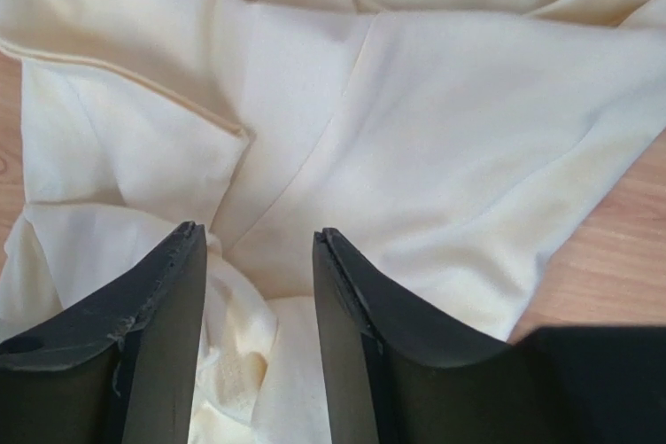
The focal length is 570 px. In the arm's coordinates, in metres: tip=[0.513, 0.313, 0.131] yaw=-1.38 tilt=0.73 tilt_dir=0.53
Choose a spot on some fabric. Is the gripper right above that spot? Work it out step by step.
Fabric: pixel (376, 47)
Going straight down, the gripper lands at: (331, 162)
Offset right in the picture ≈ 0.019 m
Offset up in the picture ≈ 0.049 m
Picture right, in the arm's axes = (cos(yaw), sin(yaw)) = (cos(-1.38), sin(-1.38)) = (0.190, -0.982)
Picture up, in the arm's axes = (-sin(yaw), cos(yaw)) = (0.982, 0.190)
Move = offset right · picture right + offset up · picture up = 0.019 · (0.190, -0.982) + 0.049 · (0.982, 0.190) = (0.052, -0.009) m
Goal = tip + move = (0.513, 0.313) + (0.052, -0.009) = (0.565, 0.304) m
Distance to move = √(0.052² + (-0.009)²) = 0.053 m
Lined up (within 0.02 m)? 0.053 ≥ 0.02, so no
